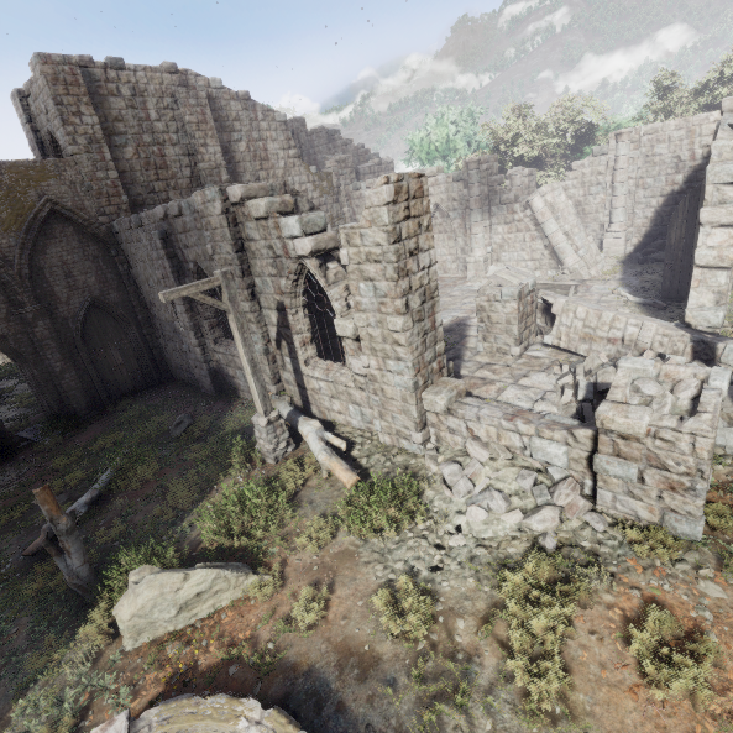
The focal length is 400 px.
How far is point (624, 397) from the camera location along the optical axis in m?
6.00

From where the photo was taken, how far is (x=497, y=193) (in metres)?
19.5

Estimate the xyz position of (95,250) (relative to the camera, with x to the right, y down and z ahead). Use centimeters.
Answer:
(-1143, -491, 1665)

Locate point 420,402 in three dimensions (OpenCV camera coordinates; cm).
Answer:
(115, 76, 843)

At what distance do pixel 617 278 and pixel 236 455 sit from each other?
55.8 feet

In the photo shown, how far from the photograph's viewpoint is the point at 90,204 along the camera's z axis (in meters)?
16.1

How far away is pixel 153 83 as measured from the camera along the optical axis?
1717 cm

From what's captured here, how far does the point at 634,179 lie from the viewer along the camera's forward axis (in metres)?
19.5

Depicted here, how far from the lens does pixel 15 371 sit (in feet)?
92.7

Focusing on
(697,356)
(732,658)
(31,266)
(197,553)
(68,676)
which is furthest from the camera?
(31,266)

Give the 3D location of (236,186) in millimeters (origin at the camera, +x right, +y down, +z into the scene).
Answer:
(-3203, -4453, 9657)

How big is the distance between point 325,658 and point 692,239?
1566 cm

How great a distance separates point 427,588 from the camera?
19.2 feet

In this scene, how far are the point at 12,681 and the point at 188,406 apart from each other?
1006 centimetres

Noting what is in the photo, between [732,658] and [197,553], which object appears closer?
[732,658]

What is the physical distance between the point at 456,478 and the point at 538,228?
1589cm

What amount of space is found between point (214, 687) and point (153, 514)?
4956 millimetres

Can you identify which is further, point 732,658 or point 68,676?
point 68,676

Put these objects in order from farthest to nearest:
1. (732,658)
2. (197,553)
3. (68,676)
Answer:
(197,553)
(68,676)
(732,658)

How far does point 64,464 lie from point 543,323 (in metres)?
16.1

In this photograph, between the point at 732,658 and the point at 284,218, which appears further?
the point at 284,218

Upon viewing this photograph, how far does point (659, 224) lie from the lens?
19733 mm

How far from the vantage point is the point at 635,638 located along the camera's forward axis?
15.3ft
